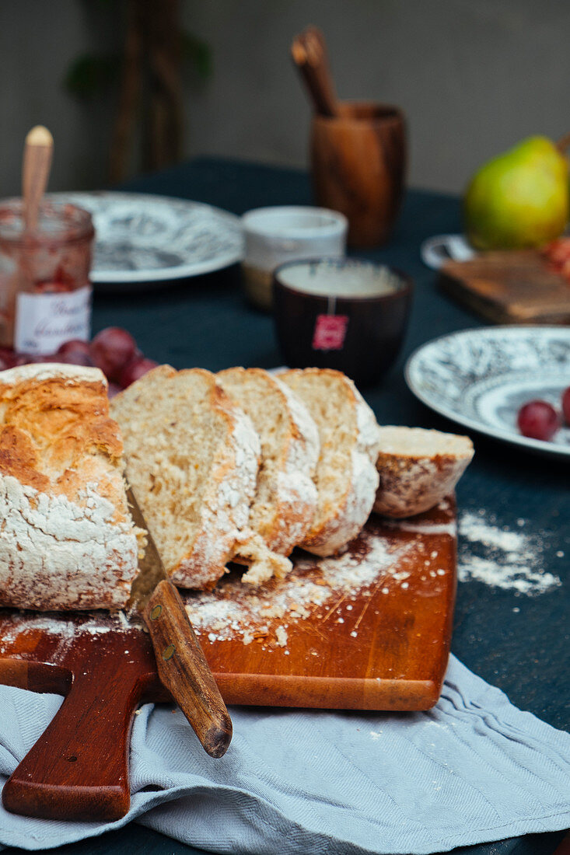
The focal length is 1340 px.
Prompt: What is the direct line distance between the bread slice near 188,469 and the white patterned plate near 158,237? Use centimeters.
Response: 52.6

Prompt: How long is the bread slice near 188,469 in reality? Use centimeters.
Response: 12.5

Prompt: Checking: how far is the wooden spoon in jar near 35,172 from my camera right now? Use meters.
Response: 0.901

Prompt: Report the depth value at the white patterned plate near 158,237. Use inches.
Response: 48.7

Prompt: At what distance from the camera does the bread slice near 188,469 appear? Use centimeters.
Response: 75.3

